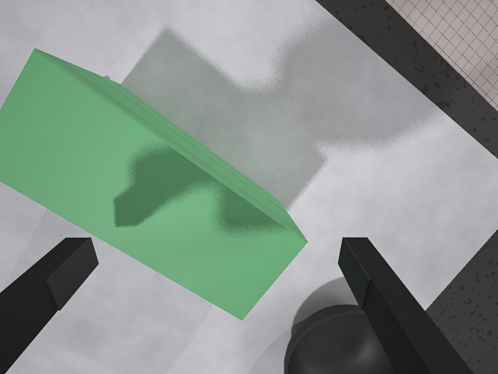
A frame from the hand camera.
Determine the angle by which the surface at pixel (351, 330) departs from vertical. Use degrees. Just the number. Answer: 90
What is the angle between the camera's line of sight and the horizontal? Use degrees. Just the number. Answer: 76
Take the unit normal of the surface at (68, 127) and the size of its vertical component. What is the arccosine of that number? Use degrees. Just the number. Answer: 0
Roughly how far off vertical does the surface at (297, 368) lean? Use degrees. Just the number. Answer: 43
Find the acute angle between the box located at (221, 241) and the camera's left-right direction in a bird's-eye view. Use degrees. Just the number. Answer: 37
